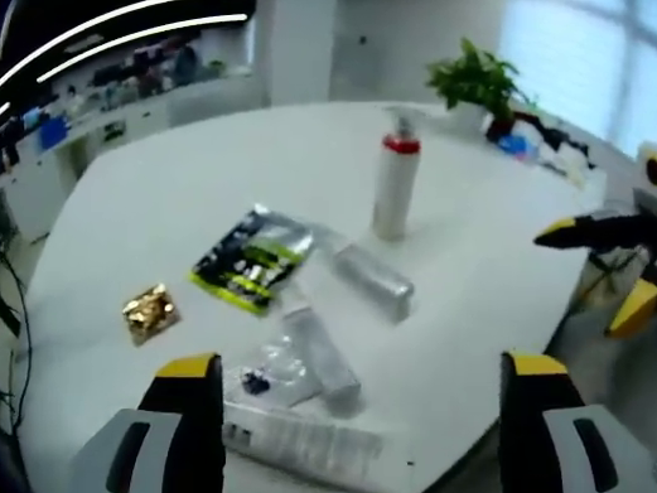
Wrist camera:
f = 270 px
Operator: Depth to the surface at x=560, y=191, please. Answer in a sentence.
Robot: The estimated depth of the surface at x=560, y=191 from the camera is 54.1 centimeters.
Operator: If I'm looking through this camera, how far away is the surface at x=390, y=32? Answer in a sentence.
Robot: Looking through the camera, the surface at x=390, y=32 is about 215.5 centimeters away.
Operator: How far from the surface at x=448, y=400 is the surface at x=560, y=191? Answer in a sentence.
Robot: Between the surface at x=560, y=191 and the surface at x=448, y=400, the distance is 72.6 centimeters.
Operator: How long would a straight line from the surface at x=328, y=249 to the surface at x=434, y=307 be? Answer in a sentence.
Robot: Taking depth into account, the surface at x=328, y=249 and the surface at x=434, y=307 are 14.2 centimeters apart.
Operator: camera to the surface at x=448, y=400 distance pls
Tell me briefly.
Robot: The scene depth at the surface at x=448, y=400 is 18.1 centimeters.
